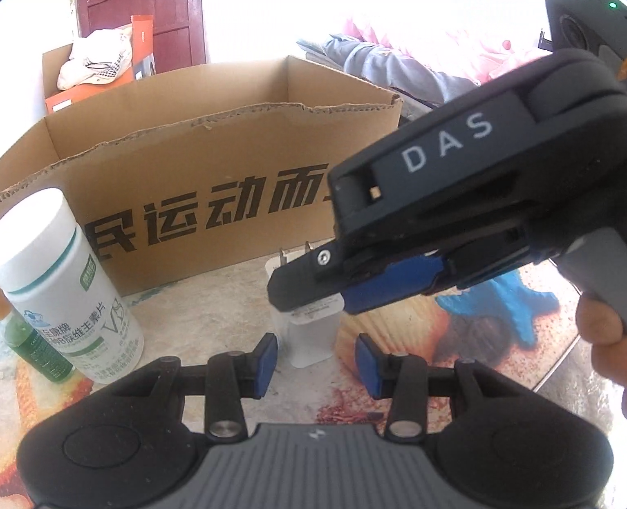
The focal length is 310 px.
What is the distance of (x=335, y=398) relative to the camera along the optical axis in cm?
15.1

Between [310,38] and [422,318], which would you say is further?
[310,38]

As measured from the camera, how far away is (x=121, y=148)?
0.403 ft

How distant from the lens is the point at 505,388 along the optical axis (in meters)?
0.07

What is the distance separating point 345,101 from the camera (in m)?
0.23

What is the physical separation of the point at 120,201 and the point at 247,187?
0.07m

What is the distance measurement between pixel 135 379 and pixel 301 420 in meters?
0.09

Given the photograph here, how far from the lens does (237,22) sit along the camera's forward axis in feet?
4.74

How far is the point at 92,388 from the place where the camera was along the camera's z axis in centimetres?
13.8

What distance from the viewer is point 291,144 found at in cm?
16.5

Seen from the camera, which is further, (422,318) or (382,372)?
(422,318)

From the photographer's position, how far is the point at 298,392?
0.15m

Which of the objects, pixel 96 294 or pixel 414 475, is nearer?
pixel 414 475

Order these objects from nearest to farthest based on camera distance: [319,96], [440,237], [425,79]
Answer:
[440,237], [319,96], [425,79]

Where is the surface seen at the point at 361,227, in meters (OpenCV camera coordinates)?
(0.010, -0.006, 0.065)

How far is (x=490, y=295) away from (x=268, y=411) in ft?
0.59

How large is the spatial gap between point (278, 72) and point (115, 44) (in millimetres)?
1126

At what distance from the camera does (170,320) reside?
18.0 centimetres

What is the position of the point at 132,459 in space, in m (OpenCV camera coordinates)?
(-0.037, 0.040, 0.043)

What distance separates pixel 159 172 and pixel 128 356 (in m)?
0.10

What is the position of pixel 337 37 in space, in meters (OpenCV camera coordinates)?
(0.080, -0.737, 0.841)

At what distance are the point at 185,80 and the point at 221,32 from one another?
1.73 meters

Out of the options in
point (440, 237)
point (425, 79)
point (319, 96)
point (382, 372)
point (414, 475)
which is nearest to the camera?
point (414, 475)
